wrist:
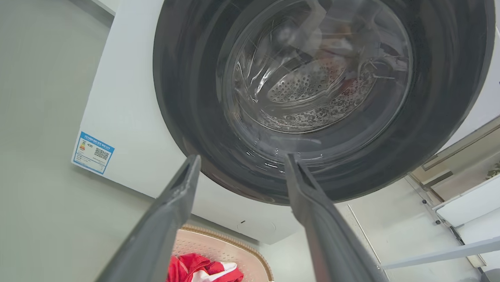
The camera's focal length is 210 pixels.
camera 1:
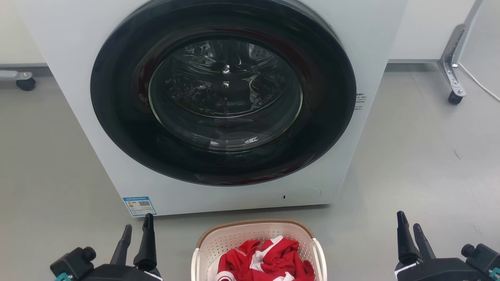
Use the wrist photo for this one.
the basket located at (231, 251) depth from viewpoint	20 inches.
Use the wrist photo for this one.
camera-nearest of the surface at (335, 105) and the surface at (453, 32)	The surface at (453, 32).
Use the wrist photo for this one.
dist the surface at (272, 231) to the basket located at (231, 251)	7 inches.
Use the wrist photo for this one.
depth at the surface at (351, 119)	17 inches.
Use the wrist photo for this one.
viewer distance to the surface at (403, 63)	13 inches.
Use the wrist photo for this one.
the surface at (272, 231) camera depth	25 inches.
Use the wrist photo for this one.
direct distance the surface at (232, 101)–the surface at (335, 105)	8 inches.
